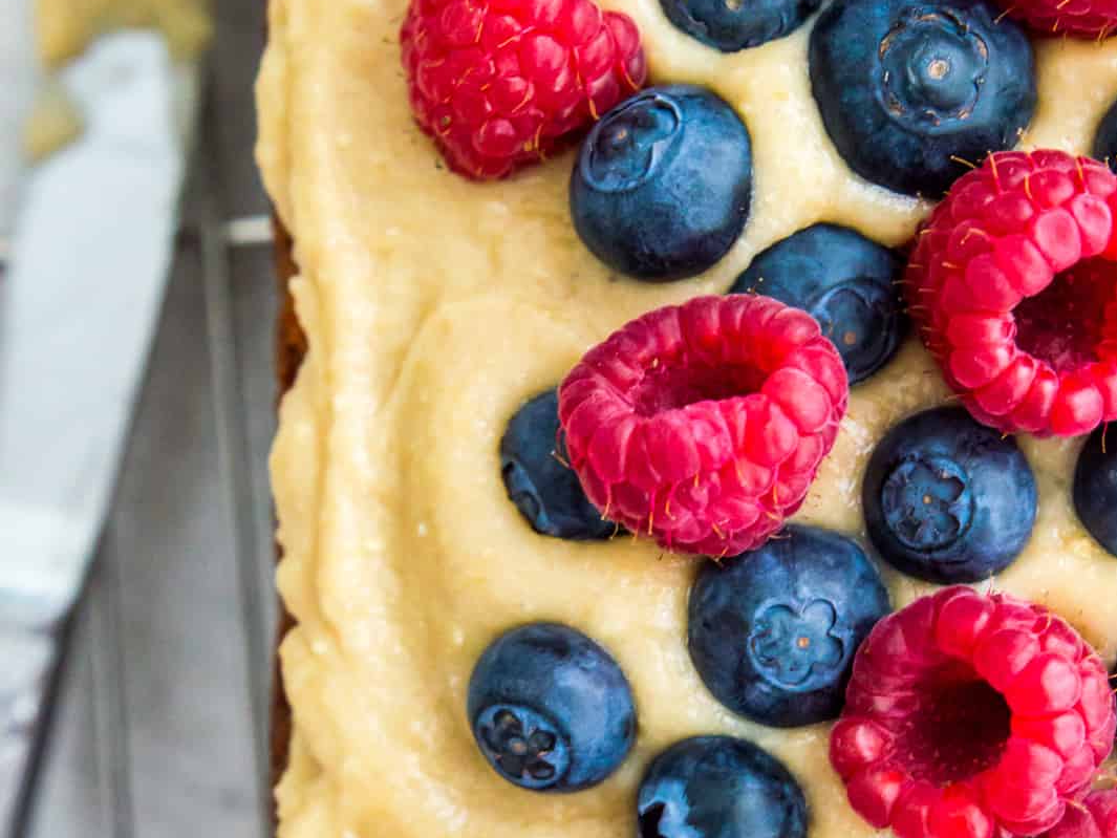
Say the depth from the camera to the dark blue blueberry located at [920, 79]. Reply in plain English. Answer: The photo places the dark blue blueberry located at [920, 79] at a depth of 20 centimeters.
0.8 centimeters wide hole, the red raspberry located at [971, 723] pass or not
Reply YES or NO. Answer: NO
